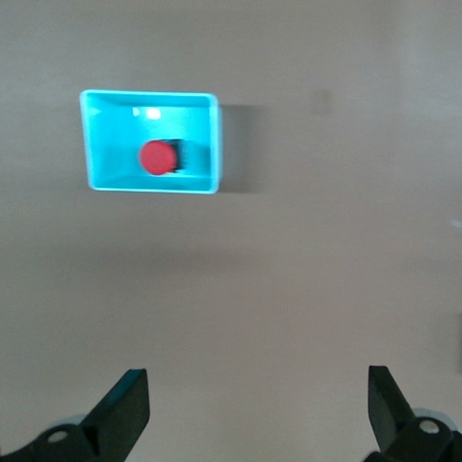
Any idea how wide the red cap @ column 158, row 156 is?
To grasp the red cap @ column 158, row 156, the gripper must open about 4.0 centimetres.
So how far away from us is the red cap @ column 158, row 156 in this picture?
The distance from the camera to the red cap @ column 158, row 156 is 41.1 centimetres.
